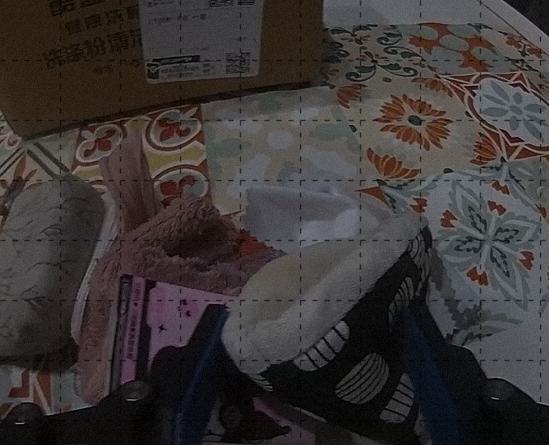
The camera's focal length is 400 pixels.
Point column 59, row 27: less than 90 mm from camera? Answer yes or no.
No.

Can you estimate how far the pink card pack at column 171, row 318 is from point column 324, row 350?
52 mm.

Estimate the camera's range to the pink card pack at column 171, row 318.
121 mm.

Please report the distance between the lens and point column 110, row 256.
155 mm.

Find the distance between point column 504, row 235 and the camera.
192 mm.

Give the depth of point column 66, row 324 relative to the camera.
153 mm.

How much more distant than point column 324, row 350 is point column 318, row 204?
92 mm.

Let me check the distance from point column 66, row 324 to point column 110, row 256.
38 mm.

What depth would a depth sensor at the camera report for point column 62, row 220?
167 mm.

